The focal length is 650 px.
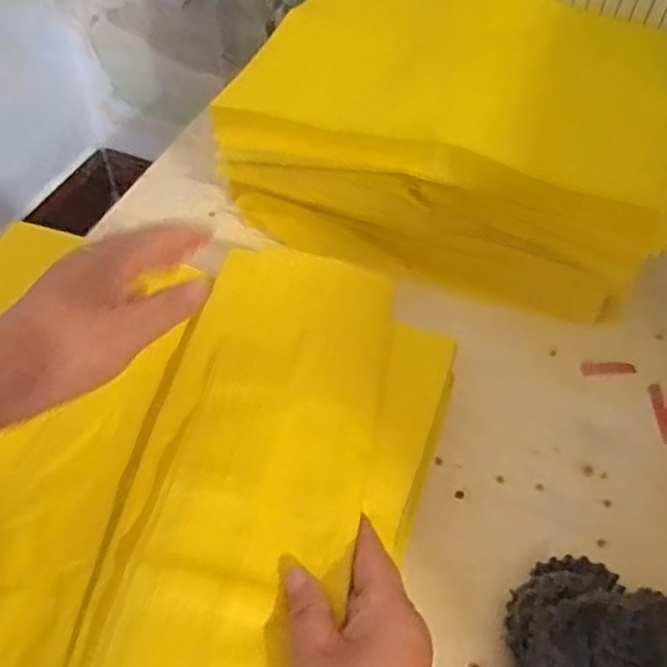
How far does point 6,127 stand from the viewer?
0.93 meters

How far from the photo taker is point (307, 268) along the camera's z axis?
0.47 m

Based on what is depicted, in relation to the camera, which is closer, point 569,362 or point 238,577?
point 238,577

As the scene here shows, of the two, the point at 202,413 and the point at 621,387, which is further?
the point at 621,387

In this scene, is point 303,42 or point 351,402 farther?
point 303,42

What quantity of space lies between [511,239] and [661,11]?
0.999 feet

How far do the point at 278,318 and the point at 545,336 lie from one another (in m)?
0.24

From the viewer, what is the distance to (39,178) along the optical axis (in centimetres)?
101.9

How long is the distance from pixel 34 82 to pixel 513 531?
89.2cm

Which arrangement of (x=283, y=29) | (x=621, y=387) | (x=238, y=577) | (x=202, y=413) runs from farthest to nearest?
(x=283, y=29) → (x=621, y=387) → (x=202, y=413) → (x=238, y=577)

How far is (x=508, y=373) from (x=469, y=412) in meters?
0.05

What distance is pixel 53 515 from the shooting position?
37.7 cm

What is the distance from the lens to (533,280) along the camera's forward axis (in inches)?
20.78

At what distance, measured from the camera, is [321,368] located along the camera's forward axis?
41.6cm

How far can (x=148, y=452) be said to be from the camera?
1.259ft

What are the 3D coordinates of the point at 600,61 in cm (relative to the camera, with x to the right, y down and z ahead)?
(23.7, -24.1, 56.0)

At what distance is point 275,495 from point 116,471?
0.340ft

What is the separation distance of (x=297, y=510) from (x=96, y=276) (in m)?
0.16

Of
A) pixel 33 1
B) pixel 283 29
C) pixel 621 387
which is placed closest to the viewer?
pixel 621 387

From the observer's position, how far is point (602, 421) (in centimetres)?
49.6

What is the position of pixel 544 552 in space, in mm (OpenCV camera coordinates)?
(140, 145, 434)

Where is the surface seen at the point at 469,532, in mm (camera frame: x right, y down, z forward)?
(92, 134, 444)

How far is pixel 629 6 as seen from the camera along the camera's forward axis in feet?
2.00
